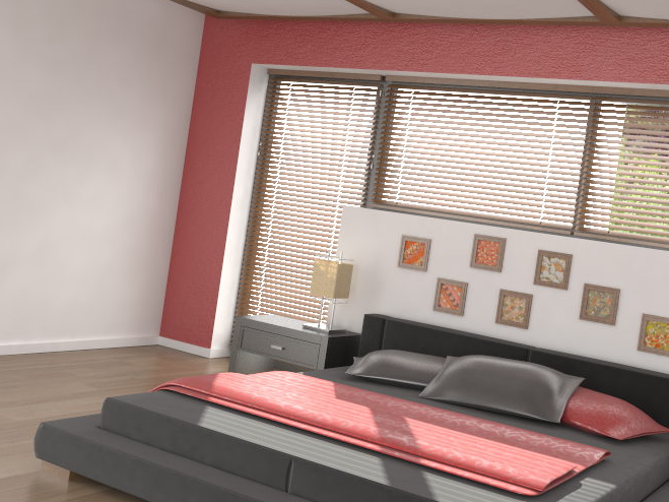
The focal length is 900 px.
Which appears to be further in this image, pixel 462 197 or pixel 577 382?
pixel 462 197

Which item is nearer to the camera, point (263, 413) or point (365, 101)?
point (263, 413)

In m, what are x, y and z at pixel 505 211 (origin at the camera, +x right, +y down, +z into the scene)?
(1.05, -0.24, 5.47)

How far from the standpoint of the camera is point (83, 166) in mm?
5951

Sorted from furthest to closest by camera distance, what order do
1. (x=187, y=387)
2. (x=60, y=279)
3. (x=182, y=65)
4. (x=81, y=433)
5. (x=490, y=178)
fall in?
(x=182, y=65)
(x=60, y=279)
(x=490, y=178)
(x=187, y=387)
(x=81, y=433)

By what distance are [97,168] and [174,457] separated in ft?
10.3

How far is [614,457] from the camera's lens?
12.1 ft

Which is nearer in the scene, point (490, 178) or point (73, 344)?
point (490, 178)

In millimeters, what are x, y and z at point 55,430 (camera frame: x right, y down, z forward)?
(-1060, 681, 3545)

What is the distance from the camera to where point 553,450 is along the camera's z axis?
3.56 metres

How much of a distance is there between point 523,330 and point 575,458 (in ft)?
5.41

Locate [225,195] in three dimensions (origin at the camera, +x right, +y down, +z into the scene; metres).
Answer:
(-0.77, -0.39, 6.46)

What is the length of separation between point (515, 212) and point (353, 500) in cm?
288

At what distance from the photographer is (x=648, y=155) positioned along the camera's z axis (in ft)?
16.4

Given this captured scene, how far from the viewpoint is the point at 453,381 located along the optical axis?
14.5 feet

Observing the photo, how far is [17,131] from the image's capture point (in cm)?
551

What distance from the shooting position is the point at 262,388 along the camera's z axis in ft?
12.8

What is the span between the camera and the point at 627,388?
455cm

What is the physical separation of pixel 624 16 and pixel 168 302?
12.5 feet

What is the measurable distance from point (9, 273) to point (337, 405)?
2761 millimetres

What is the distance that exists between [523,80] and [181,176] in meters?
2.67

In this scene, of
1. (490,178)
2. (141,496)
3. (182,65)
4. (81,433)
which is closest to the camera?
(141,496)

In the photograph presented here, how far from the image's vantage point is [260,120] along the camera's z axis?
6.56 metres
